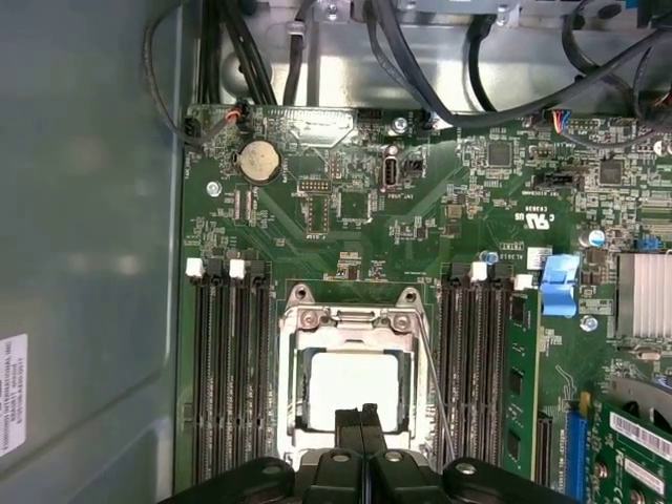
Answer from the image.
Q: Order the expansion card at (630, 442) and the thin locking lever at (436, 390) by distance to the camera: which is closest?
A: the expansion card
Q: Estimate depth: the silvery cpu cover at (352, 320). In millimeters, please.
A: 208 millimeters
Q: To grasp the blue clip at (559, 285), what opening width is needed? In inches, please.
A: 0.7 inches
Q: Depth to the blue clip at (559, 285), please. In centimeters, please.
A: 20.9 centimeters
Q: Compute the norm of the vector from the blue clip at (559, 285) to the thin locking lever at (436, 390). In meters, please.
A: 0.082 meters
